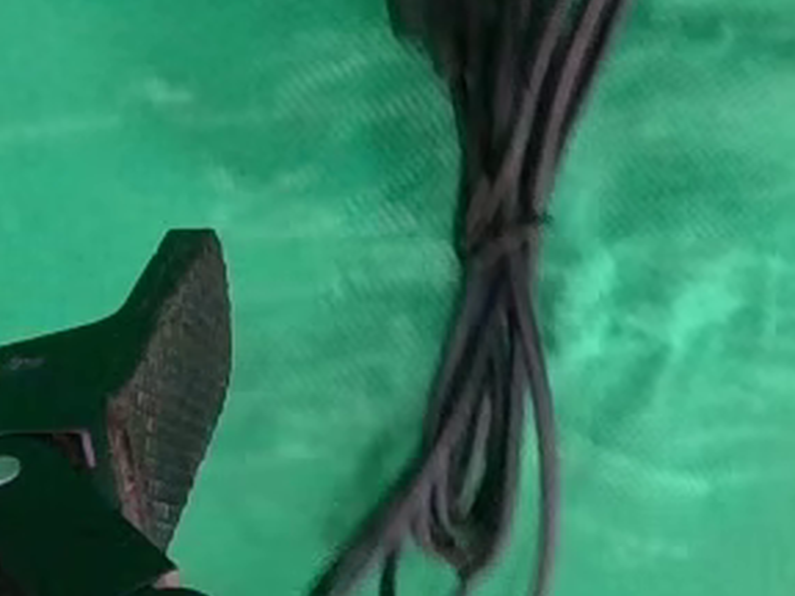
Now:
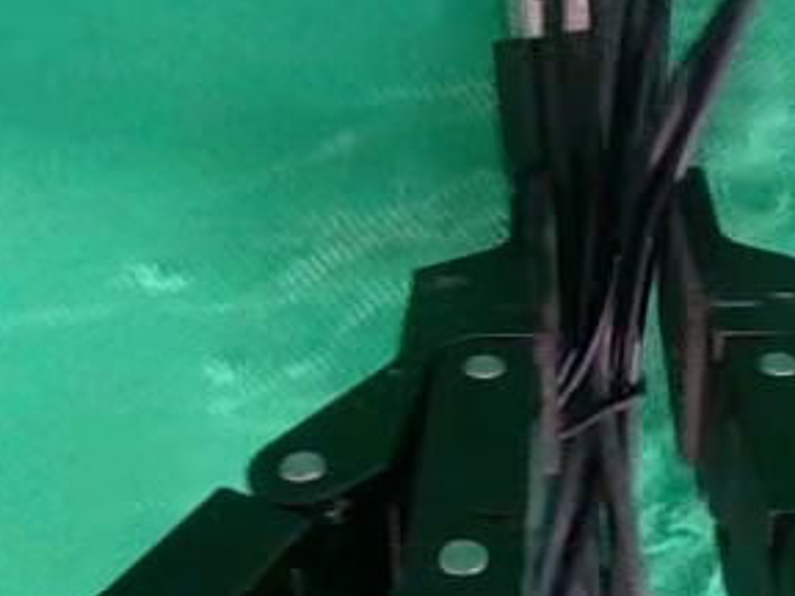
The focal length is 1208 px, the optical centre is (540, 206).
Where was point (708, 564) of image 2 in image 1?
[659, 363]
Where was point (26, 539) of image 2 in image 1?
hidden
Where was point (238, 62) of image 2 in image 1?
out of view
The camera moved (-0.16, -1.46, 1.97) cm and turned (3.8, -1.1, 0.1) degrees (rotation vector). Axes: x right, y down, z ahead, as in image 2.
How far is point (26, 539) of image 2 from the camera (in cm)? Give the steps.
Match in image 1: hidden, so can't triangulate
Depth by eye: about 17.0 cm
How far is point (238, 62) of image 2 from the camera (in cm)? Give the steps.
Match in image 1: out of view, so can't triangulate
Depth by eye: about 16.0 cm
